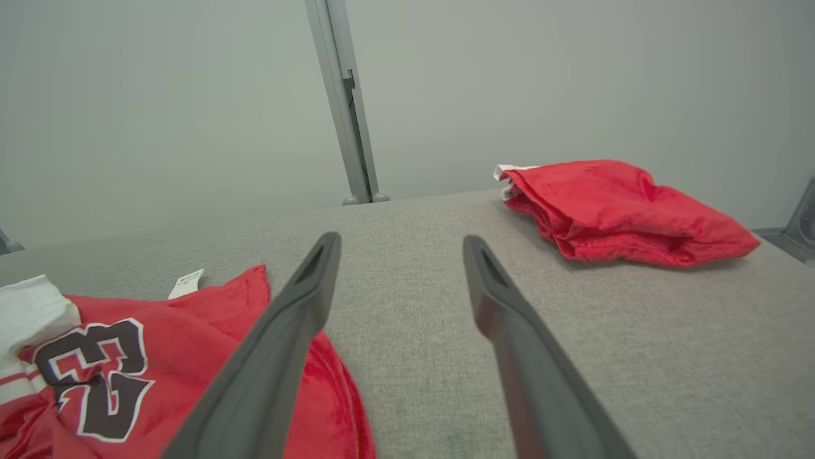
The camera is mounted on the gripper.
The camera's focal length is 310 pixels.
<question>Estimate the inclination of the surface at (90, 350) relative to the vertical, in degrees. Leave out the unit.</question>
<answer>40</answer>
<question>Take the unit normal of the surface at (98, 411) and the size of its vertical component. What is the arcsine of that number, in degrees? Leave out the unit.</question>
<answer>80</answer>
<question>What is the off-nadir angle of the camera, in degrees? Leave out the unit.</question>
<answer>60</answer>
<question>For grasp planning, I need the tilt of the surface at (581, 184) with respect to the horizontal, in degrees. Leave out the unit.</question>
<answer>10</answer>
